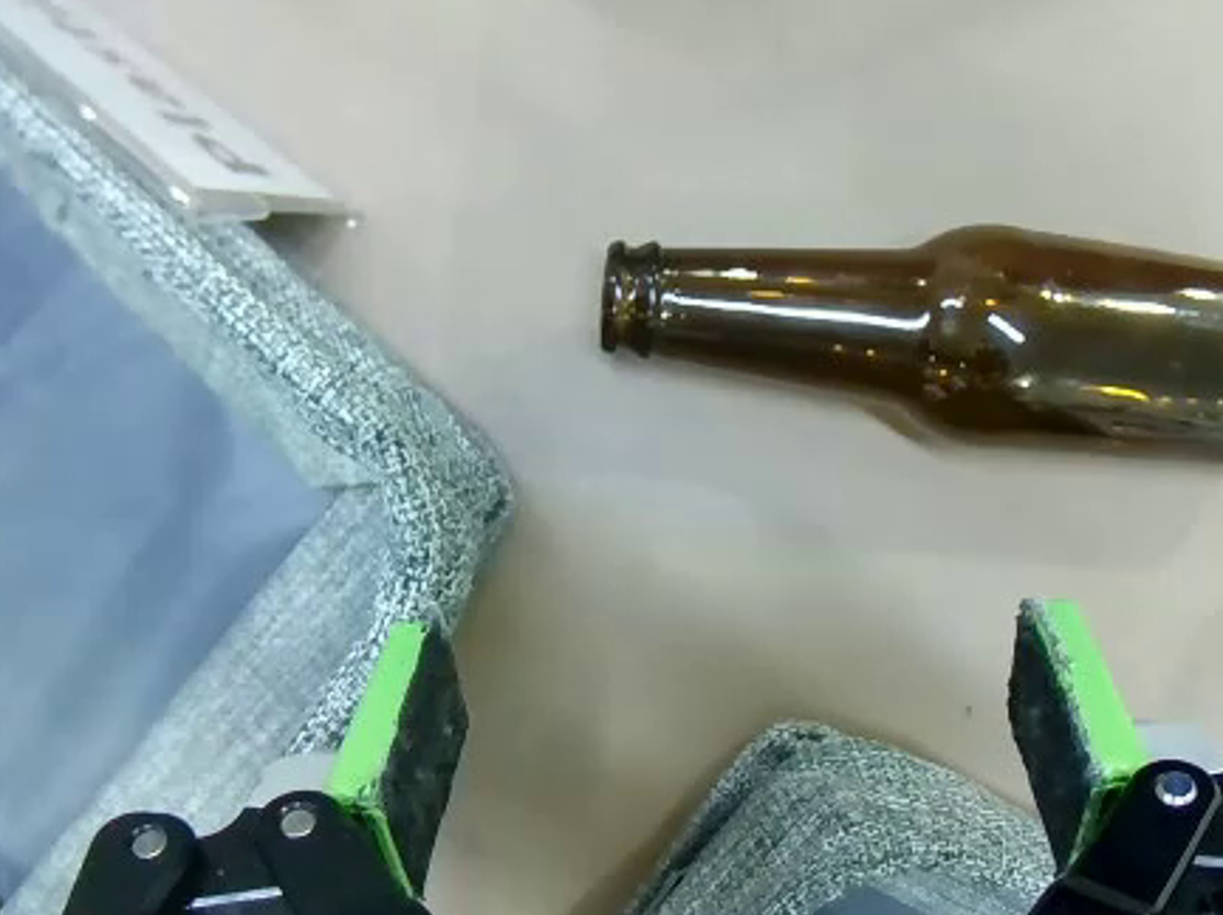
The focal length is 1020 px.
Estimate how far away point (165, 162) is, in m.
0.175
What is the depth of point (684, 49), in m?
0.272
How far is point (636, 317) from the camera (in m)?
0.229
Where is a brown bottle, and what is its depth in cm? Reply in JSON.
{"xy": [992, 329], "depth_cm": 22.4}
